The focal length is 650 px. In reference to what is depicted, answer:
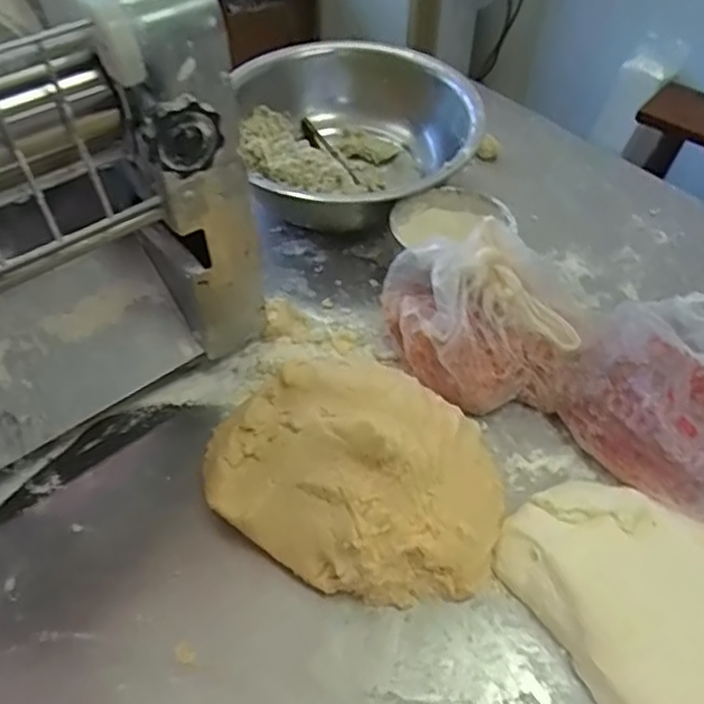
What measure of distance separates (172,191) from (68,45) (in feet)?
0.42

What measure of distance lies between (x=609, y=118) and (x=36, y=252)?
1961 millimetres

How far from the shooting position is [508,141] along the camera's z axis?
1.16m

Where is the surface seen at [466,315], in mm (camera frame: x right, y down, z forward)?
(124, -39, 697)

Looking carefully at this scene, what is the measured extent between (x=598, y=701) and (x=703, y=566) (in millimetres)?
146

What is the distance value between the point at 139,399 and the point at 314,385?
0.23 m

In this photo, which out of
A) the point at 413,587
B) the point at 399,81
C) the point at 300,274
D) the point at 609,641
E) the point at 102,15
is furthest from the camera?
the point at 399,81

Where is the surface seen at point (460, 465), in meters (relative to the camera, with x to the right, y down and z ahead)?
(0.103, 0.109, 0.618)

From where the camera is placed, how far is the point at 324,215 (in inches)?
33.54

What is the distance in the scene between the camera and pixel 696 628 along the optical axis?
518 millimetres

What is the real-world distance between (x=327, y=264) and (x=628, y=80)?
1.56 m

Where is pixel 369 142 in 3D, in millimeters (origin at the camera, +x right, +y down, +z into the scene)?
(28, -334, 1034)

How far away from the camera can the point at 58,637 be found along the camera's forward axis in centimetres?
56.9

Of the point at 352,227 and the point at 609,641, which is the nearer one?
the point at 609,641

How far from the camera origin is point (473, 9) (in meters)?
2.12

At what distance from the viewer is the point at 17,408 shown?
2.099ft

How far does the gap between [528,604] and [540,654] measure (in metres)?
0.04

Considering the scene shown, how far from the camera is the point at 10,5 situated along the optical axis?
1.870 ft

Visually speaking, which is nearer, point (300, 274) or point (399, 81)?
point (300, 274)

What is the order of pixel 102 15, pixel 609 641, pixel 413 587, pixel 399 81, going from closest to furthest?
1. pixel 102 15
2. pixel 609 641
3. pixel 413 587
4. pixel 399 81

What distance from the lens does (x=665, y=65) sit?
1860mm

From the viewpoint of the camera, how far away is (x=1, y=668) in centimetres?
55.6

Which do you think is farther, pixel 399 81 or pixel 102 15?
pixel 399 81
